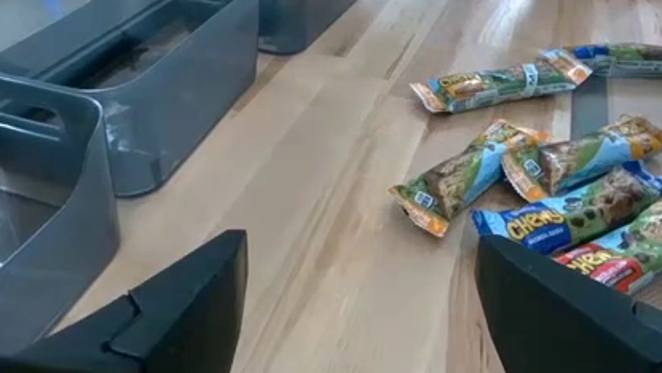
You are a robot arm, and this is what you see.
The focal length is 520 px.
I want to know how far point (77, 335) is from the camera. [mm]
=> 63 mm
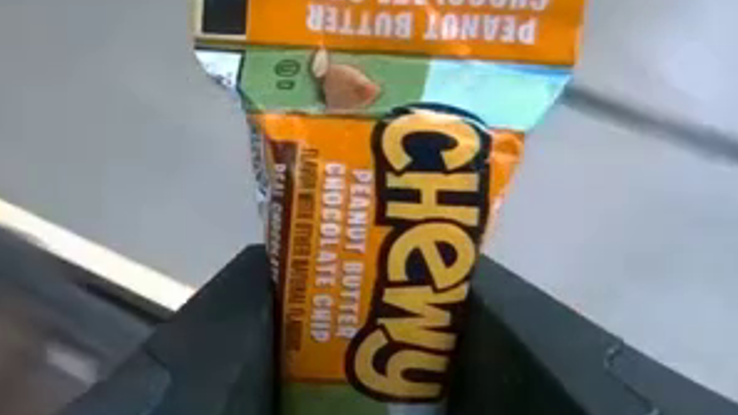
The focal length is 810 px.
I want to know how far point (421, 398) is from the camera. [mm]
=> 93 mm
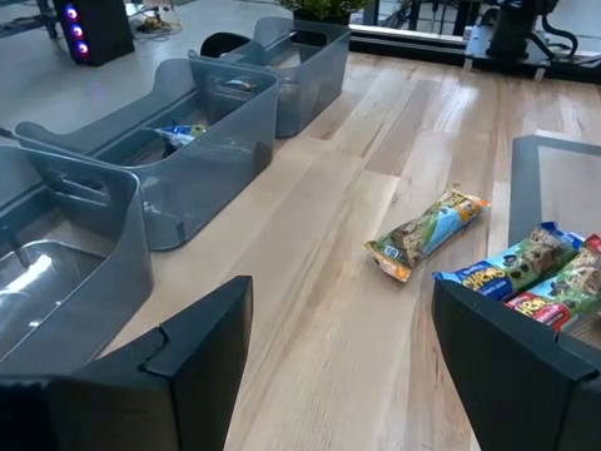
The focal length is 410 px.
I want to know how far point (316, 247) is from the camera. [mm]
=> 323 mm
